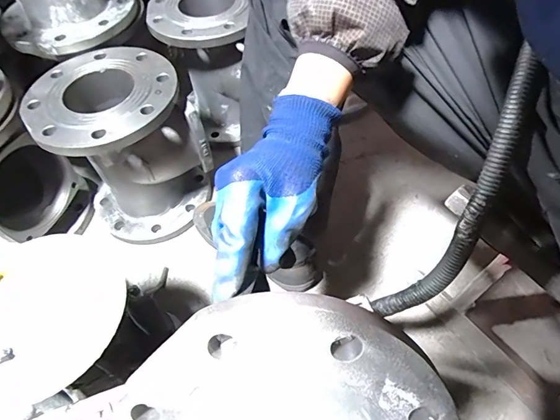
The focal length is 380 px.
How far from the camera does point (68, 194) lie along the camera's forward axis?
0.651 meters

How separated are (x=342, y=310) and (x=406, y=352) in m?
0.044

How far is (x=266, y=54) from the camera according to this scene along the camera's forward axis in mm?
426

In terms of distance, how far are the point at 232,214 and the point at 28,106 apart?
42.2 centimetres

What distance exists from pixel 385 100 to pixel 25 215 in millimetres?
585

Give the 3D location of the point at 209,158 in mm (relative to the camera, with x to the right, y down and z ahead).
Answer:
(-118, -86, 640)

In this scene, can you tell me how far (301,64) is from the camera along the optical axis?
33.0cm

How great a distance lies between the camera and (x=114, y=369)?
43.2 centimetres

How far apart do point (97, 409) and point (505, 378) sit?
1.600 feet

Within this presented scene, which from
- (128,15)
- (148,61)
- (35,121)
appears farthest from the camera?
(128,15)

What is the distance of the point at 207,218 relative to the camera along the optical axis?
25.83 inches

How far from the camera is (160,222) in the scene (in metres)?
0.688

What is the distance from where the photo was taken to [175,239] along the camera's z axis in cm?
67.9

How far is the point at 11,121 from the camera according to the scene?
513 millimetres

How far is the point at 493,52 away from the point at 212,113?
1.882 feet

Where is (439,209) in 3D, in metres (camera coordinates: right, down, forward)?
(0.286, -0.001, 0.689)

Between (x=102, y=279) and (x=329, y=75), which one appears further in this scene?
(x=102, y=279)

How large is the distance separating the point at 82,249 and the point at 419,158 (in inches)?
25.13

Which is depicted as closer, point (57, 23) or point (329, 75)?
point (329, 75)

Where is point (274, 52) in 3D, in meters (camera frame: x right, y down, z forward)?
(-0.006, -0.173, 0.422)

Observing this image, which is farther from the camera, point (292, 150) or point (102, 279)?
point (102, 279)

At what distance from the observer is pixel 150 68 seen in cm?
56.7

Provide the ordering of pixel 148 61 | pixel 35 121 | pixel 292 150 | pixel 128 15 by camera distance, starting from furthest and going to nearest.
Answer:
pixel 128 15
pixel 148 61
pixel 35 121
pixel 292 150
